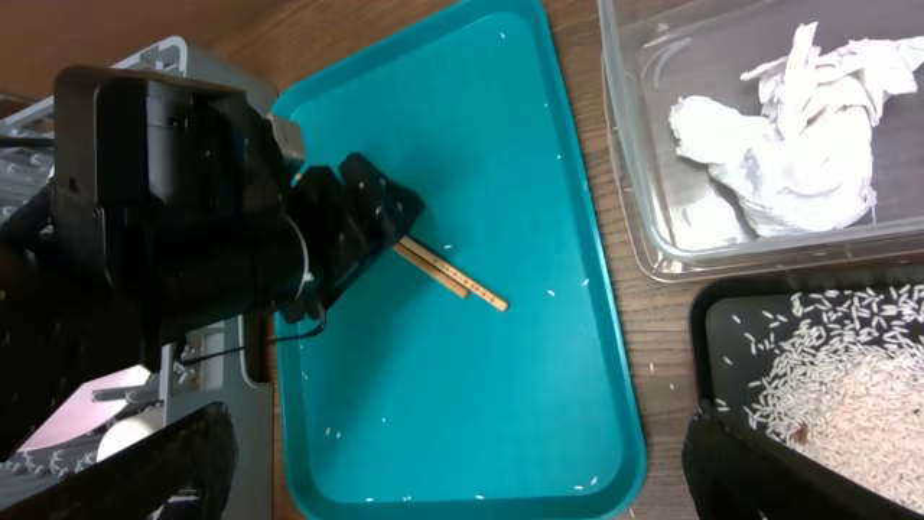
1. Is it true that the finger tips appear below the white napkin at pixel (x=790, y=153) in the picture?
yes
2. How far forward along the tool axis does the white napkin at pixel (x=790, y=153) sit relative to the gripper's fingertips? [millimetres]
189mm
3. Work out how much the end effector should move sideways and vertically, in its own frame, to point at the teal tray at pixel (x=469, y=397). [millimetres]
8mm right / 176mm down
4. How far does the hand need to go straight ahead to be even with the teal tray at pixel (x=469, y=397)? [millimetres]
211mm
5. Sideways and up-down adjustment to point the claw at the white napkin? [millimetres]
184mm right / 16mm up
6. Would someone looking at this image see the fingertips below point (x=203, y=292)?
yes
